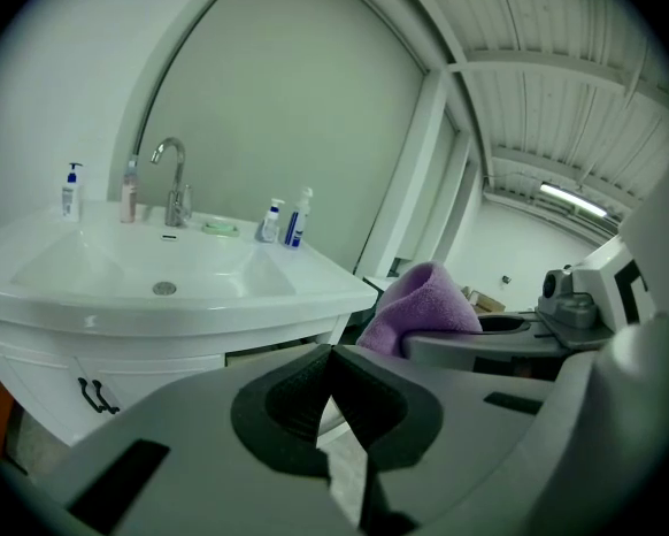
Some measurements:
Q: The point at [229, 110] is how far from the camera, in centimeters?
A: 49.9 centimeters
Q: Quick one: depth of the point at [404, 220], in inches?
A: 53.5 inches
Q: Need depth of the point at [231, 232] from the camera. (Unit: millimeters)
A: 512 millimeters
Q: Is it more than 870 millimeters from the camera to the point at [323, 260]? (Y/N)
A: N
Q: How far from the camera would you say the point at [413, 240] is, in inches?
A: 78.7 inches
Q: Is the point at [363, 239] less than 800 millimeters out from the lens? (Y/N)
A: N
